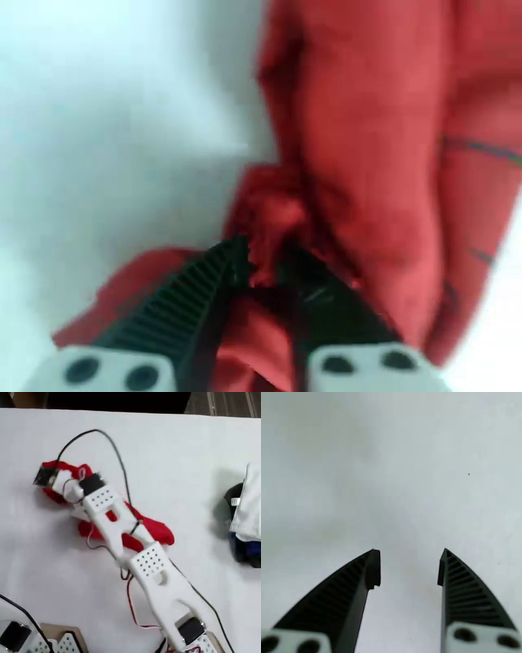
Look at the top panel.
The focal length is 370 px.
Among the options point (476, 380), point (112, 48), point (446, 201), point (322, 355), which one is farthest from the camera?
point (476, 380)

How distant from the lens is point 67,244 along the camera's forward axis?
0.121 meters

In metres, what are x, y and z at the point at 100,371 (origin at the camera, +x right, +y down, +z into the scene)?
(-0.033, 0.034, 0.073)

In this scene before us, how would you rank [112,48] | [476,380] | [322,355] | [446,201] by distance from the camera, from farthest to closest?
1. [476,380]
2. [446,201]
3. [112,48]
4. [322,355]

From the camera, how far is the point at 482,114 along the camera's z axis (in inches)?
4.71

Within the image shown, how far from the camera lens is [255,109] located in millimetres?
119

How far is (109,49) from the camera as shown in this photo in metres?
0.108

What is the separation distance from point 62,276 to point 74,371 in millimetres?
59

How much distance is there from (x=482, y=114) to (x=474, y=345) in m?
0.100

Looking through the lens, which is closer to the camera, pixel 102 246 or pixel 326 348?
pixel 326 348

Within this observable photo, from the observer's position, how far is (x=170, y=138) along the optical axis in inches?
4.61

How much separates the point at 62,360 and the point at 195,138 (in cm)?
7.0

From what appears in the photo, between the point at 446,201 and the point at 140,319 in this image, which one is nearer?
the point at 140,319

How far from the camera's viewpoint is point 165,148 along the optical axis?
118 millimetres

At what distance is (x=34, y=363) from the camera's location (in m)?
0.130

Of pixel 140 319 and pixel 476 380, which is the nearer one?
pixel 140 319

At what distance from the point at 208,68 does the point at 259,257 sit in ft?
0.205

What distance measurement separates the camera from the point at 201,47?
112mm

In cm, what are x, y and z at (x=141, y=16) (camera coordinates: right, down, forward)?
(-3.7, -5.2, 10.7)

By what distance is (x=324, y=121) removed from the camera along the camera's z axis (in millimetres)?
108

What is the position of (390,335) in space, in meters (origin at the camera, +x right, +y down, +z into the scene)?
(0.028, 0.032, 0.086)

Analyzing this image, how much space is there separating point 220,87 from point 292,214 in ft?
0.150

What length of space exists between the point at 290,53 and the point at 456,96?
56 mm
